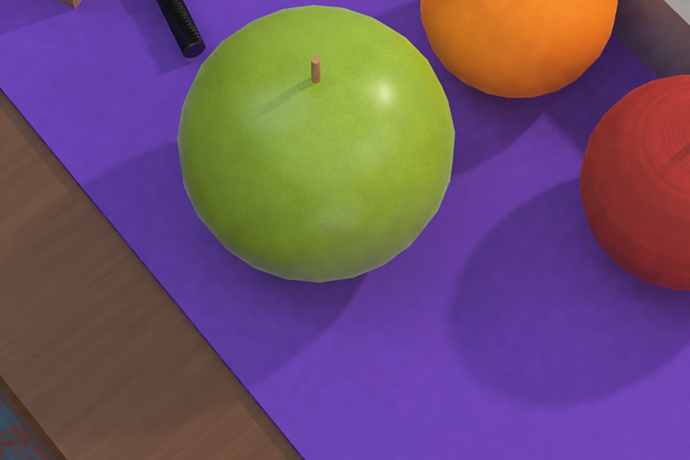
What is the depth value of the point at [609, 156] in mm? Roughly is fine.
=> 505 mm
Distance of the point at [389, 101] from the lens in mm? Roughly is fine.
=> 486 mm
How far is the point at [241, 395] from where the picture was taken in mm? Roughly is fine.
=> 525 mm
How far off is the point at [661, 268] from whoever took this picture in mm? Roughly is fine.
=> 505 mm
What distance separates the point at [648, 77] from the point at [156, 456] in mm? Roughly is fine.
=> 196 mm
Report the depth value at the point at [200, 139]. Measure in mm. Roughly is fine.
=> 493 mm
